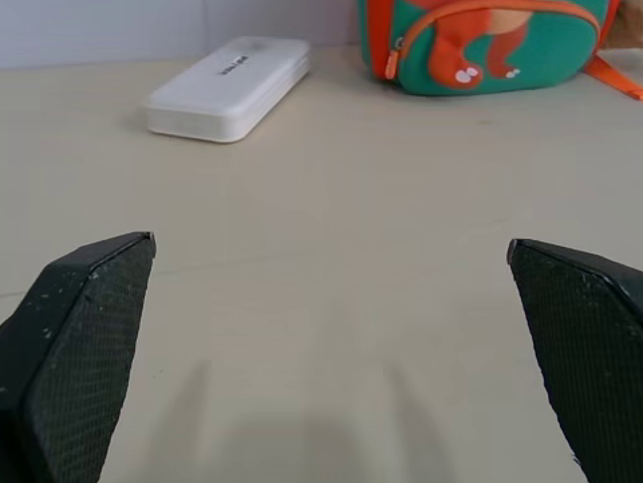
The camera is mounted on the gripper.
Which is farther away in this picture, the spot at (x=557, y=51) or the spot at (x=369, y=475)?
The spot at (x=557, y=51).
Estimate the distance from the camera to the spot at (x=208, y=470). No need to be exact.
~18 cm.
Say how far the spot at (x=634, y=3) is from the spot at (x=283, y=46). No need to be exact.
~34 cm.
